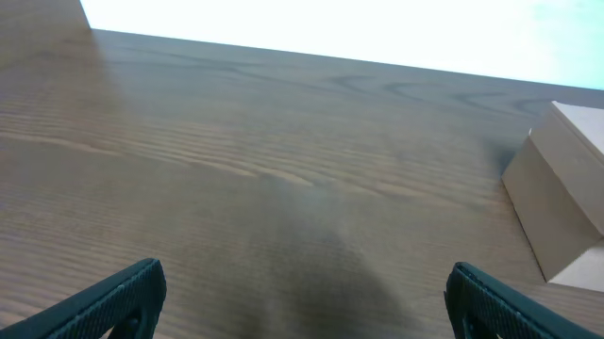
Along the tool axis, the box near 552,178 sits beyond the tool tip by 0.16 m.
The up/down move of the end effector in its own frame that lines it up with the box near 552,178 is 0.05 m down.
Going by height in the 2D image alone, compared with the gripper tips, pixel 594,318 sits lower.
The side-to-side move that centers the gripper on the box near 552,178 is 0.22 m right.
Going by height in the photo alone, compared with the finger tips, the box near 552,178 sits higher.
